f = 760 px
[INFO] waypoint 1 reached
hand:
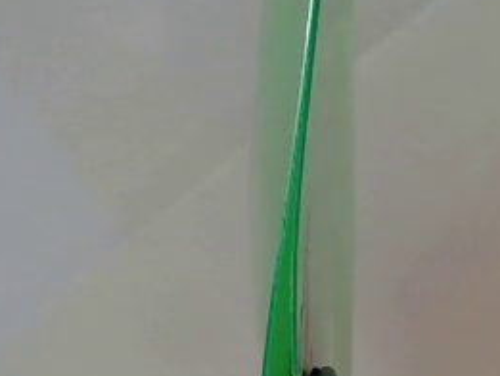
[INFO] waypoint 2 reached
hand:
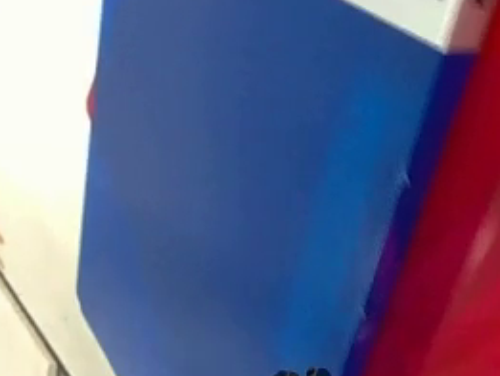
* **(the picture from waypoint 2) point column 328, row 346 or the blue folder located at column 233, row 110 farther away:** The blue folder located at column 233, row 110
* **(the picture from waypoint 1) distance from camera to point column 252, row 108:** 71.3 centimetres
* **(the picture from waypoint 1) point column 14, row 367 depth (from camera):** 79.0 centimetres
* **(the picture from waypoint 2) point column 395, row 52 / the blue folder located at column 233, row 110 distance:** 8.8 centimetres
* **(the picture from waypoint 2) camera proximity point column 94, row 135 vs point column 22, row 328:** Point column 94, row 135
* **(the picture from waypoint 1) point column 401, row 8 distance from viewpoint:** 68.6 centimetres
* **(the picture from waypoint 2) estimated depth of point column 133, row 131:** 35.6 centimetres
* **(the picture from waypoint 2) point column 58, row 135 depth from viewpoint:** 45.8 centimetres
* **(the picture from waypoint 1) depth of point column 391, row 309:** 73.2 centimetres
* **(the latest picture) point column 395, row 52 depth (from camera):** 20.4 centimetres
